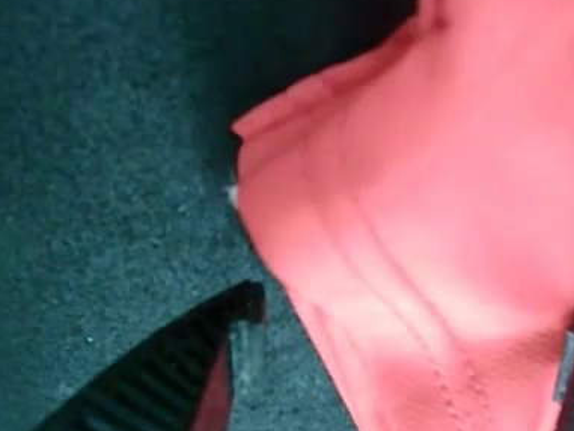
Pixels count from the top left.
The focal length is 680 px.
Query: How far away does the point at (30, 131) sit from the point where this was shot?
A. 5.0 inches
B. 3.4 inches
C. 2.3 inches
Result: A.
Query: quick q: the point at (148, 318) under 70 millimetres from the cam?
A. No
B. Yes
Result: A.
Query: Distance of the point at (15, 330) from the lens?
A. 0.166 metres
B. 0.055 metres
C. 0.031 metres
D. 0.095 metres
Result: A.
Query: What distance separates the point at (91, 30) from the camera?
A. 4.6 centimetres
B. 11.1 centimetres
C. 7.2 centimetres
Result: B.
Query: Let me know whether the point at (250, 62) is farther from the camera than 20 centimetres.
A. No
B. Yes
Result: A.
